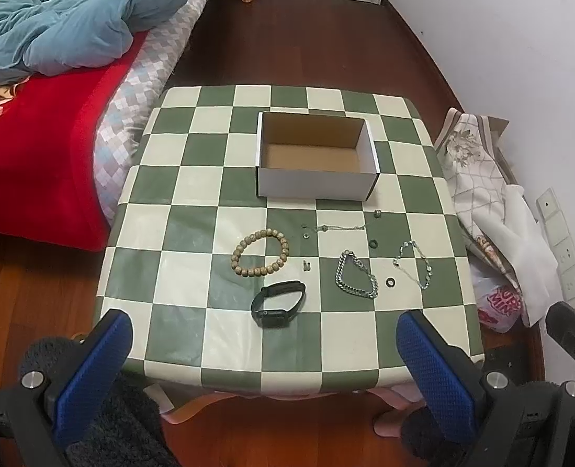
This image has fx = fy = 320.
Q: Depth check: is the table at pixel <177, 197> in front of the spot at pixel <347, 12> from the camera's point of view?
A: Yes.
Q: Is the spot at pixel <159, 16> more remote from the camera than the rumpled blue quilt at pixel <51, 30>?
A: Yes.
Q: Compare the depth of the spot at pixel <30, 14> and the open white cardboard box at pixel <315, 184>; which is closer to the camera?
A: That's the open white cardboard box at pixel <315, 184>.
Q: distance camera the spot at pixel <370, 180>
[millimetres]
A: Estimated at 462 mm.
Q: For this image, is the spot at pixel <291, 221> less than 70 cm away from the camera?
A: Yes.
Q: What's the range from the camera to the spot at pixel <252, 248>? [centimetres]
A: About 45.6 cm.
